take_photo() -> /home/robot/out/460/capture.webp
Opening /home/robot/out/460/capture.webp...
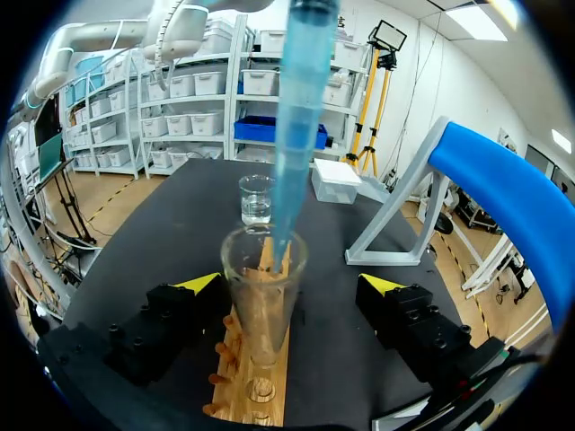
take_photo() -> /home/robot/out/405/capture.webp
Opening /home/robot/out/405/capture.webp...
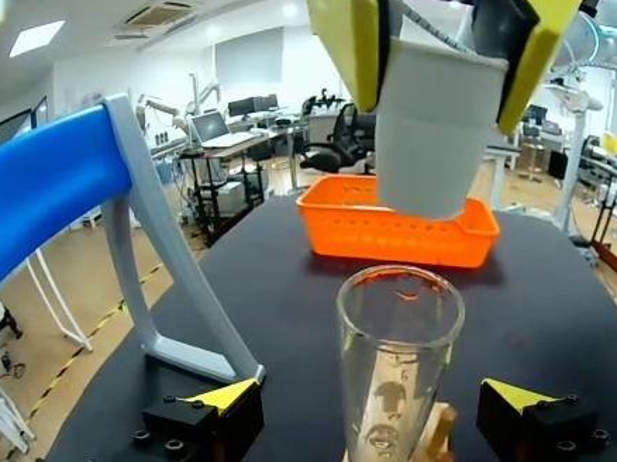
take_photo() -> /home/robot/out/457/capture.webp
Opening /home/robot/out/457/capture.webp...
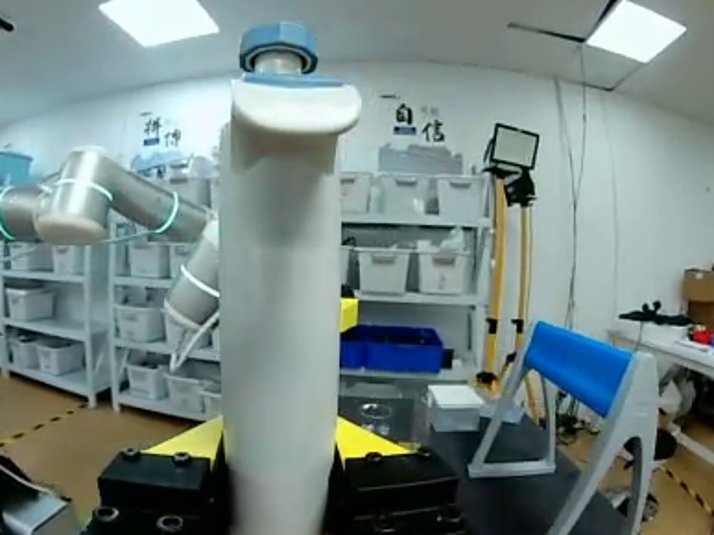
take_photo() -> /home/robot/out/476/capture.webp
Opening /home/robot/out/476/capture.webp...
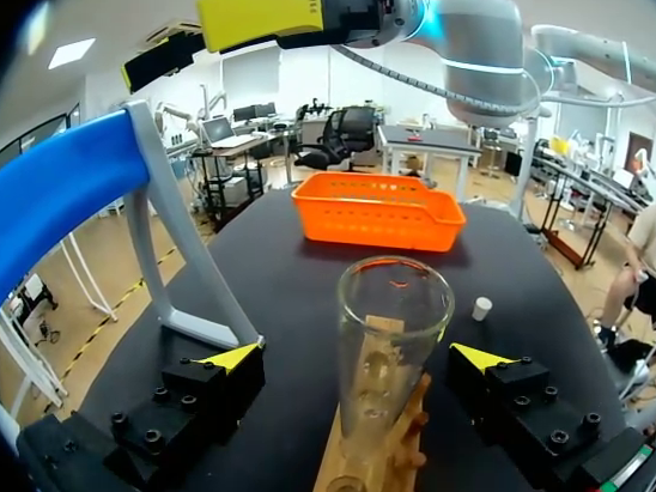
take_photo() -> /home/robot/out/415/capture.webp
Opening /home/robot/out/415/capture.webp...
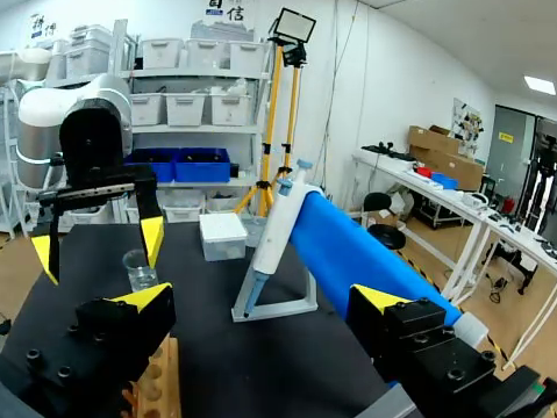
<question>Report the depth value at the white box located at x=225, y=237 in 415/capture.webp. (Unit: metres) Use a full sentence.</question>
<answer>Seen from the camera, the white box located at x=225, y=237 in 415/capture.webp lies at a depth of 0.558m.</answer>
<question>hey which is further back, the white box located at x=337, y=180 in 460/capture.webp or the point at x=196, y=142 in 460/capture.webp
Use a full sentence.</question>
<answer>Ranking the white box located at x=337, y=180 in 460/capture.webp and the point at x=196, y=142 in 460/capture.webp by depth, the farther comes out as the point at x=196, y=142 in 460/capture.webp.</answer>
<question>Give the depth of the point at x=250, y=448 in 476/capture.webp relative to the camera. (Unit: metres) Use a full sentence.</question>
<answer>The picture puts the point at x=250, y=448 in 476/capture.webp at a depth of 0.167m.</answer>
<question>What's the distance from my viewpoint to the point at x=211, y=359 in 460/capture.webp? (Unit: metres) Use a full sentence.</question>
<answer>The camera depth at the point at x=211, y=359 in 460/capture.webp is 0.154m.</answer>
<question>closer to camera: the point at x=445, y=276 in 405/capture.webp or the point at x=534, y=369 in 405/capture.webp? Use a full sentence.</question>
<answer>Between the point at x=445, y=276 in 405/capture.webp and the point at x=534, y=369 in 405/capture.webp, the one that comes first in depth is the point at x=534, y=369 in 405/capture.webp.</answer>
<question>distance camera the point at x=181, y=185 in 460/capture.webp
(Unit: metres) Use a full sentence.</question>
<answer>Relative to the camera, the point at x=181, y=185 in 460/capture.webp sits at a depth of 0.452m.</answer>
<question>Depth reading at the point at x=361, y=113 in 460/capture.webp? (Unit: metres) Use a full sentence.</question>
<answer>Measured from the camera, the point at x=361, y=113 in 460/capture.webp is 1.402m away.</answer>
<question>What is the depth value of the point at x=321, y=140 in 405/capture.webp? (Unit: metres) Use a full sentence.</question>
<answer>Along the camera's viewing axis, the point at x=321, y=140 in 405/capture.webp is 3.793m out.</answer>
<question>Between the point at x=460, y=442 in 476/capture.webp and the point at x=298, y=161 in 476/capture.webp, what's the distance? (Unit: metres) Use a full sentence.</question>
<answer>A straight line from the point at x=460, y=442 in 476/capture.webp to the point at x=298, y=161 in 476/capture.webp would be 2.371m long.</answer>
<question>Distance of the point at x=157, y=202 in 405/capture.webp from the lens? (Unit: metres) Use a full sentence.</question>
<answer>Judging by eye, the point at x=157, y=202 in 405/capture.webp is 0.194m from the camera.</answer>
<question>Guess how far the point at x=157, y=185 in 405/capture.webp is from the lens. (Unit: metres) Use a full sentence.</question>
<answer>The depth of the point at x=157, y=185 in 405/capture.webp is 0.195m.</answer>
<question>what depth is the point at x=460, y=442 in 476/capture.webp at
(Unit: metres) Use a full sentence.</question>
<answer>The range from the camera to the point at x=460, y=442 in 476/capture.webp is 0.154m.</answer>
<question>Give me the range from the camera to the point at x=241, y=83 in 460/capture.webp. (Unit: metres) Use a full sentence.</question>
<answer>The point at x=241, y=83 in 460/capture.webp lies at roughly 1.426m from the camera.</answer>
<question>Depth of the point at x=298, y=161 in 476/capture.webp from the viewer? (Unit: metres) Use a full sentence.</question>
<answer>Along the camera's viewing axis, the point at x=298, y=161 in 476/capture.webp is 2.280m out.</answer>
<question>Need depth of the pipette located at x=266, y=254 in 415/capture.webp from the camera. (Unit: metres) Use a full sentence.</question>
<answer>The pipette located at x=266, y=254 in 415/capture.webp has a depth from the camera of 0.291m.</answer>
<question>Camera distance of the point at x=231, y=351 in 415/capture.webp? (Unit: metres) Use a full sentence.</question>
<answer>The camera depth at the point at x=231, y=351 in 415/capture.webp is 0.347m.</answer>
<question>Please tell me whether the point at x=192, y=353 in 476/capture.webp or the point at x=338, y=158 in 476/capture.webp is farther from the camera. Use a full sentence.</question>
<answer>Of the point at x=192, y=353 in 476/capture.webp and the point at x=338, y=158 in 476/capture.webp, the one farther from the camera is the point at x=338, y=158 in 476/capture.webp.</answer>
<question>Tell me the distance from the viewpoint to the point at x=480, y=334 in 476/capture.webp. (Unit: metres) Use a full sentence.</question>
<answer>Seen from the camera, the point at x=480, y=334 in 476/capture.webp lies at a depth of 0.257m.</answer>
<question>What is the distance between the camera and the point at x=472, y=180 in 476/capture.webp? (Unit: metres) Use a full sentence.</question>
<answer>Seen from the camera, the point at x=472, y=180 in 476/capture.webp lies at a depth of 3.313m.</answer>
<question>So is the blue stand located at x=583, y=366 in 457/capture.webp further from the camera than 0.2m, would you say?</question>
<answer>Yes.</answer>
